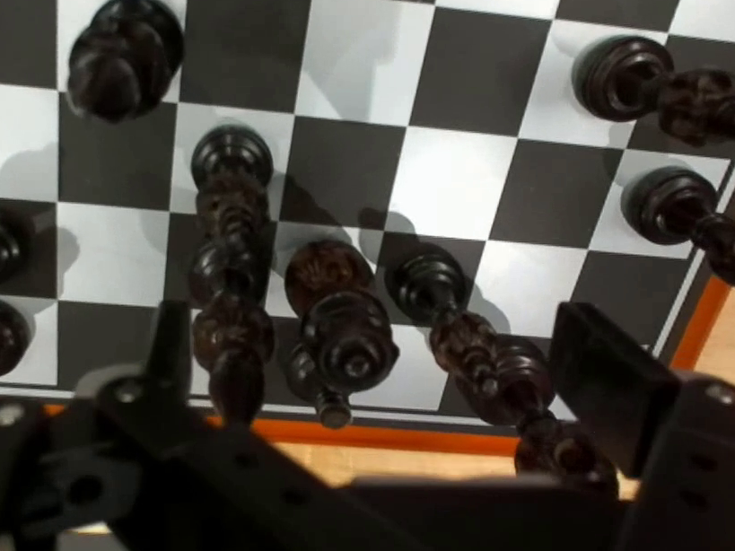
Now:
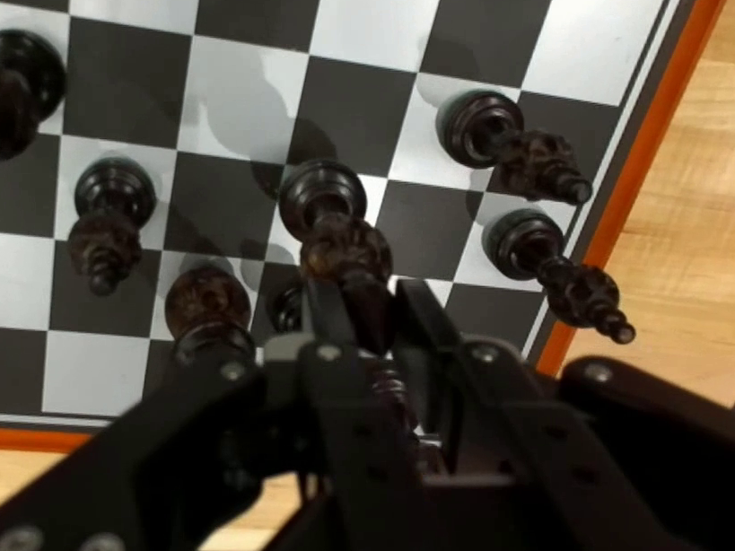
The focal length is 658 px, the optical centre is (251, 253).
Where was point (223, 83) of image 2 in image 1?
[344, 41]
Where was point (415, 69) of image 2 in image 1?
[551, 16]
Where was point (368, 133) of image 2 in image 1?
[496, 89]
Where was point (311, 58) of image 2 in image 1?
[437, 10]
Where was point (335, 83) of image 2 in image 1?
[462, 36]
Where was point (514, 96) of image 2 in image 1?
[661, 40]
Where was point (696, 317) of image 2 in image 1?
out of view
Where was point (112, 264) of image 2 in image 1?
[246, 222]
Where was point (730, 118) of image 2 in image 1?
out of view
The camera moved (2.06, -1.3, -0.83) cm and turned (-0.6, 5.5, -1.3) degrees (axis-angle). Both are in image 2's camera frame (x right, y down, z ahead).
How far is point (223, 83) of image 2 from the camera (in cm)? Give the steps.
Match in image 1: (344, 41)
Lens distortion: small
With the camera's turn undone = (344, 41) rotated by (0.6, -5.5, 1.3) degrees = (285, 37)
Parallax in x = 285 - 223 = 62 px
Pixels from centre = 285 - 251 = 34 px
Depth = (focal length · move right - pixels from centre · move ahead) / parallax = (658 · 2.06 - 34 · (-0.83)) / 62 = (1355.48 - (-28.22)) / 62 = 1383.7 / 62 = 22.3 cm
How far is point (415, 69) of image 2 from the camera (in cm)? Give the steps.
Match in image 1: (551, 16)
Lens distortion: small
With the camera's turn undone = (551, 16) rotated by (0.6, -5.5, 1.3) degrees = (484, 23)
Parallax in x = 484 - 415 = 69 px
Pixels from centre = 484 - 251 = 233 px
Depth = (focal length · move right - pixels from centre · move ahead) / parallax = (658 · 2.06 - 233 · (-0.83)) / 69 = (1355.48 - (-193.39)) / 69 = 1548.87 / 69 = 22.4 cm
